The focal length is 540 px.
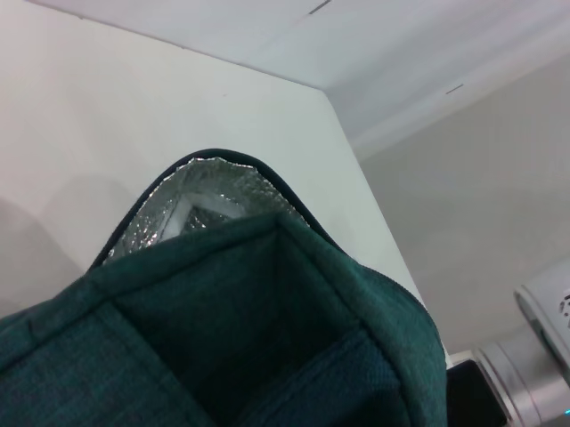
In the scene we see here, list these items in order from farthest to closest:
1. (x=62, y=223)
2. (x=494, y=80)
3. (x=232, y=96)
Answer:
(x=494, y=80) > (x=232, y=96) > (x=62, y=223)

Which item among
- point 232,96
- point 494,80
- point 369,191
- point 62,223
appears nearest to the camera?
point 62,223

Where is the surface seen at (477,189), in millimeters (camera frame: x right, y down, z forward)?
(516, -69, 1414)

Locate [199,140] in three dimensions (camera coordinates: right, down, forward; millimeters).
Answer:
(-76, -73, 525)

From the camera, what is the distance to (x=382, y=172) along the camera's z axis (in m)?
1.497

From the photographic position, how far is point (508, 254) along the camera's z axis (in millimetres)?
1403

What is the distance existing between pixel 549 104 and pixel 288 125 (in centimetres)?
89.7

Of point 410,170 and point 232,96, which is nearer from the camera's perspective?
point 232,96

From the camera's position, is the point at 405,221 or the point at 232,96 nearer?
the point at 232,96

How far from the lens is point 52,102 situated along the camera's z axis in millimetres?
384

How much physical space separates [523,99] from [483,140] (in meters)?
0.132

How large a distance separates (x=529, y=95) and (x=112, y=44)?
1169mm

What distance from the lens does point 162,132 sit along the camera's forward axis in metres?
0.480

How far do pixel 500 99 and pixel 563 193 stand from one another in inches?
10.94

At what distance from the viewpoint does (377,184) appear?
4.941 feet

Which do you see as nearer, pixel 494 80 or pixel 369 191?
pixel 369 191

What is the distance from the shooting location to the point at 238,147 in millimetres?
585

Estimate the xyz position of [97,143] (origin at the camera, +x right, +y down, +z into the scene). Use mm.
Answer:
(-134, -54, 403)

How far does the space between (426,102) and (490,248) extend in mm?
473

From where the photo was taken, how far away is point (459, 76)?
107.7 centimetres

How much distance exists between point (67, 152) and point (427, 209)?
121.6 centimetres

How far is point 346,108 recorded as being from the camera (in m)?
1.009

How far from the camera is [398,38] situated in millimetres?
777
